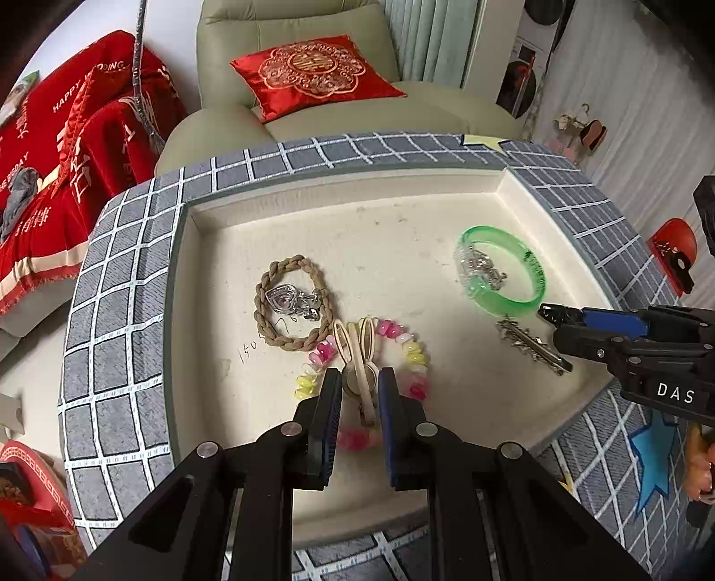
> What's the distance from my viewpoint to the cream tray @ 402,215 (cm)? A rough figure will do. Just the number.
21
> What's the distance from my viewpoint to the spot at pixel 258,139 (cm)? A rough figure will do. Just the number.
43
> What's the distance from my viewpoint to the red cushion @ 313,72 (cm)? A rough figure will do. Just the number.
54
